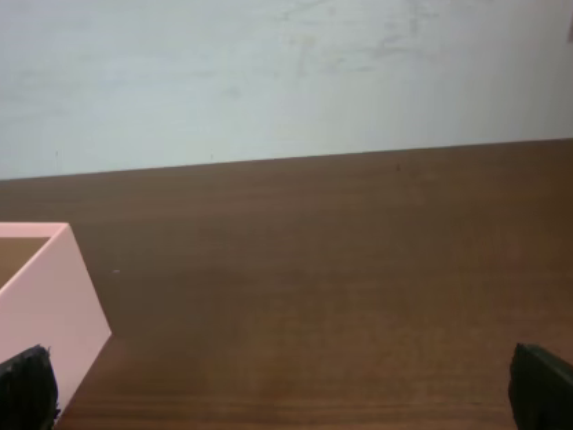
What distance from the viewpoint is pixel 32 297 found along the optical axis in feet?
0.86

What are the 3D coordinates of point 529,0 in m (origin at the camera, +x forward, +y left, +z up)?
(0.520, -0.281, 0.248)

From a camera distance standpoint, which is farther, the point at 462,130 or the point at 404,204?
the point at 462,130

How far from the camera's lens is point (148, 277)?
411mm

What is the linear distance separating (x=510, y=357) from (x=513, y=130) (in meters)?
0.39

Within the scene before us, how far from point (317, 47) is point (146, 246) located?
0.31 meters

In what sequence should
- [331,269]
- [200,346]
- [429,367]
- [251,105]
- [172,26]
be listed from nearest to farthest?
[429,367] → [200,346] → [331,269] → [172,26] → [251,105]

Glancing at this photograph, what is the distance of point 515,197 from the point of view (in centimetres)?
48.3

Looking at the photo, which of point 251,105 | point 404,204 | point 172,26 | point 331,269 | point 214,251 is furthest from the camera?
point 251,105

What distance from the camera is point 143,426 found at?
0.28m

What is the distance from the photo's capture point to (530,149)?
582mm

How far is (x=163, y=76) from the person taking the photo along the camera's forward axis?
563 millimetres

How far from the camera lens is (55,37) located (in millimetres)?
542

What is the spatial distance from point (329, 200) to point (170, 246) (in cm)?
18.3

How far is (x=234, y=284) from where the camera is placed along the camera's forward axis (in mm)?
394

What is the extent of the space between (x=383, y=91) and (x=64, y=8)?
1.335 ft

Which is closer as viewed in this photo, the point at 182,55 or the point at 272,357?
the point at 272,357

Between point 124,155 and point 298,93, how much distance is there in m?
0.26

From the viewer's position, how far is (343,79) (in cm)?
56.3

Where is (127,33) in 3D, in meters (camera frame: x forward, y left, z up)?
(0.539, 0.196, 0.224)

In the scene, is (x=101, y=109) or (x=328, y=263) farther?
(x=101, y=109)

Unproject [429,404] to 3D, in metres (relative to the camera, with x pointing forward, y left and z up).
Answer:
(0.281, -0.088, -0.117)

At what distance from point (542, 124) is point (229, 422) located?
0.54 m
